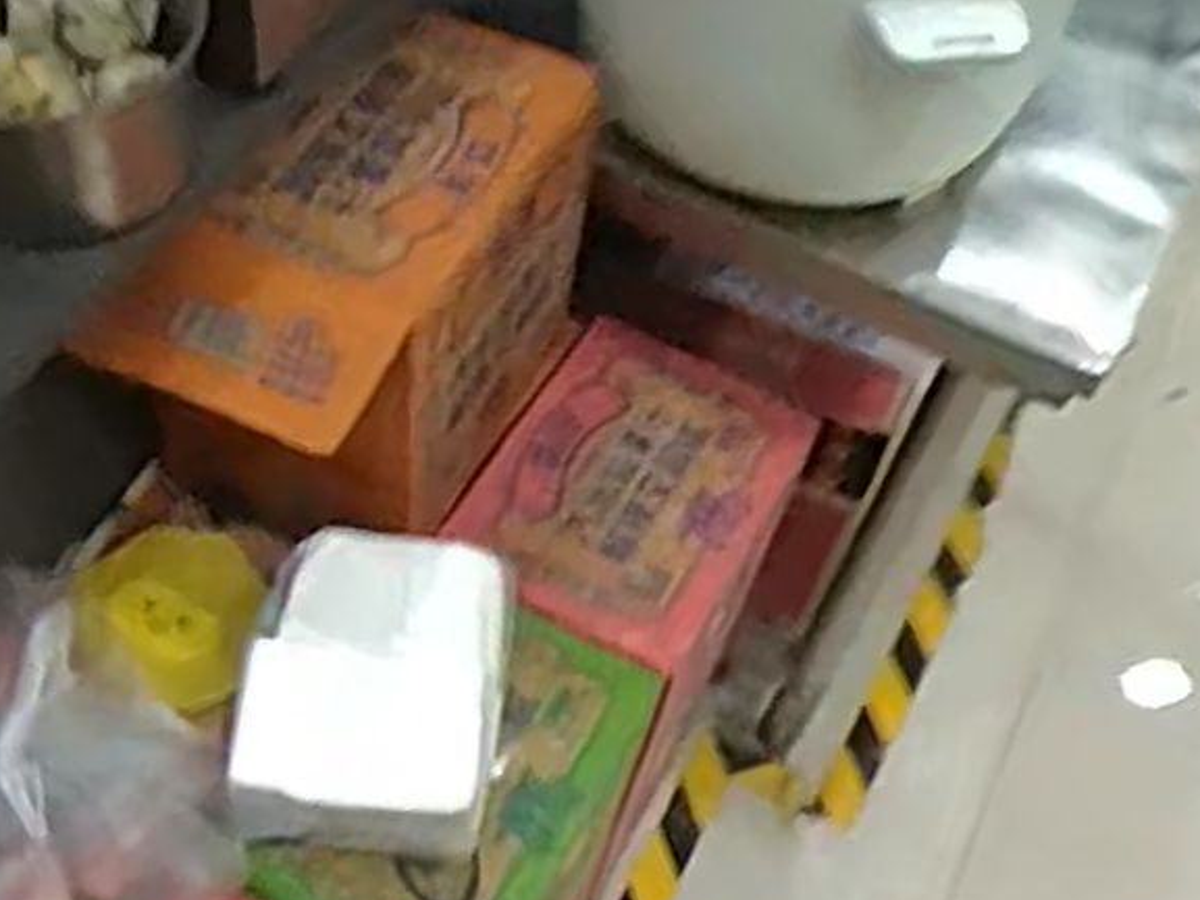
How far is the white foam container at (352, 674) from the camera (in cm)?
92.5
